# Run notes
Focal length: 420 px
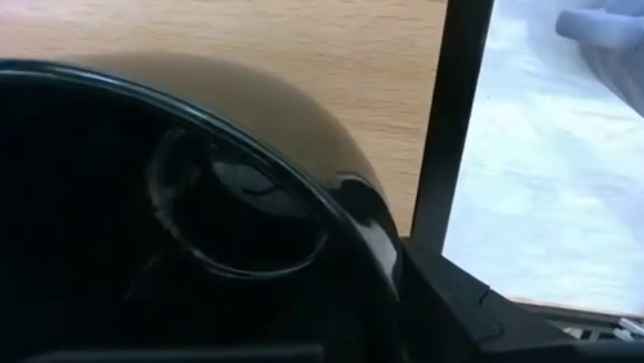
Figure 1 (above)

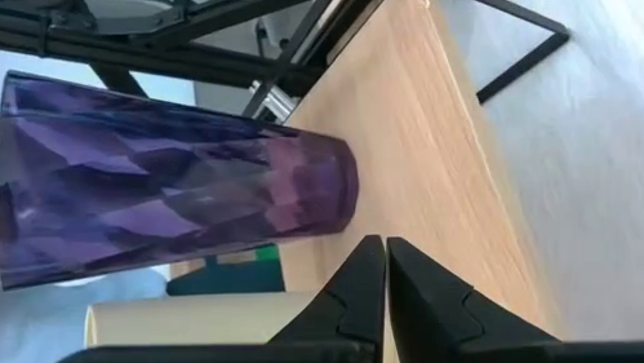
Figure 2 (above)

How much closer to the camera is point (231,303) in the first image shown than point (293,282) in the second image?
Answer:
16.1 cm.
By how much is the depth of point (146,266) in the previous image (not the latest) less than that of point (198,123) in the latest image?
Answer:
7.0 cm.
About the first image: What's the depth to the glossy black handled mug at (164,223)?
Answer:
14.2 cm.
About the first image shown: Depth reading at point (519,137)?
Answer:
29.3 cm.
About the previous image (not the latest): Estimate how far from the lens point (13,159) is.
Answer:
11.0 cm.
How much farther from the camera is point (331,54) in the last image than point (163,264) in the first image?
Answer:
34.4 cm.
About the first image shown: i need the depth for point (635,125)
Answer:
27.5 cm.
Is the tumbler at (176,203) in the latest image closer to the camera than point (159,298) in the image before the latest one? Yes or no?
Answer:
No.
